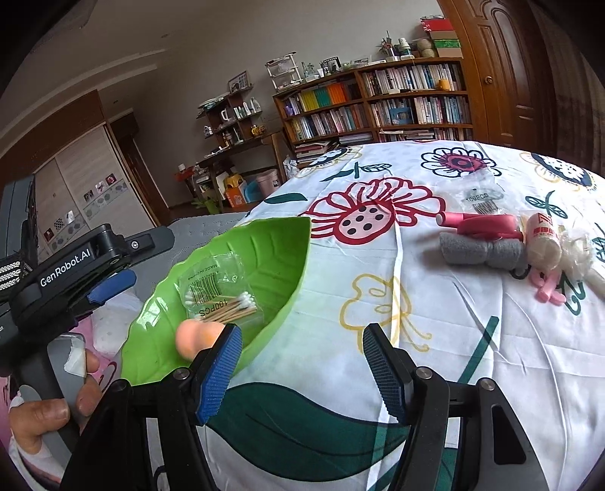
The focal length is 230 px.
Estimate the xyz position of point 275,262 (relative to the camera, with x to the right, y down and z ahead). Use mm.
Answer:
(-31, -4, 254)

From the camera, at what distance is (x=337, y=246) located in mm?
249

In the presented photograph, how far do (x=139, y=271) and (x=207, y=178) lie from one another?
6.134 ft

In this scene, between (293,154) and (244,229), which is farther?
(293,154)

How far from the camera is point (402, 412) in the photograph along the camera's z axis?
6.2 cm

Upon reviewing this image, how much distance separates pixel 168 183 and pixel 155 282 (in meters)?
3.609

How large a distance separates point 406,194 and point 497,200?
126mm

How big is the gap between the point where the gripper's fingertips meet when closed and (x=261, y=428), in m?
0.081

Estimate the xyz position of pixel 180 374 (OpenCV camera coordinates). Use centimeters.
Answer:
(-4.6, 4.0, 7.1)

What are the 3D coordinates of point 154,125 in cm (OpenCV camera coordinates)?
(-263.9, -248.0, 290.1)

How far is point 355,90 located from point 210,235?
4.988ft

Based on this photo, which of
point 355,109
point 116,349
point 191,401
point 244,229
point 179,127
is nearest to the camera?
point 191,401

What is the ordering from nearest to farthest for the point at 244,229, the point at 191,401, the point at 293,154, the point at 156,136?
the point at 191,401 → the point at 244,229 → the point at 293,154 → the point at 156,136

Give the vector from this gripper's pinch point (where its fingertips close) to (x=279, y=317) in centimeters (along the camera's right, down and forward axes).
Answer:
(-1.8, -0.1, 3.0)

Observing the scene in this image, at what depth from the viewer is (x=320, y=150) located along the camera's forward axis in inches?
73.90

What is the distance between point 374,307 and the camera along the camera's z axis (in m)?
0.177

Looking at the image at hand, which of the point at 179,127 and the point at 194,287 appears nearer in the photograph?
the point at 194,287

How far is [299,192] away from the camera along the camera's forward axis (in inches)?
15.47

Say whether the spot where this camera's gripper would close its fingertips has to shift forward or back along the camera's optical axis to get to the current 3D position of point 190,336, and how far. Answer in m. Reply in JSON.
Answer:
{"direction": "forward", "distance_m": 0.042}

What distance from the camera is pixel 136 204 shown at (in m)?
2.495

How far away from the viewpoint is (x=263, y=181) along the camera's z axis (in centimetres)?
231.0

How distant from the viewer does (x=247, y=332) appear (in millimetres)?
196

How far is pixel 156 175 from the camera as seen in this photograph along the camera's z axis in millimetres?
3785

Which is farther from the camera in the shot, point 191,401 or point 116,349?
point 116,349

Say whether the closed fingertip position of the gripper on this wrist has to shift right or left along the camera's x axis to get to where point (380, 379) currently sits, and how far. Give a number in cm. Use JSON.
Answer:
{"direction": "right", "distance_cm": 3.2}

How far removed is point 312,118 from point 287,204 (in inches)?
72.20

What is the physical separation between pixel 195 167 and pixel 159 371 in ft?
10.455
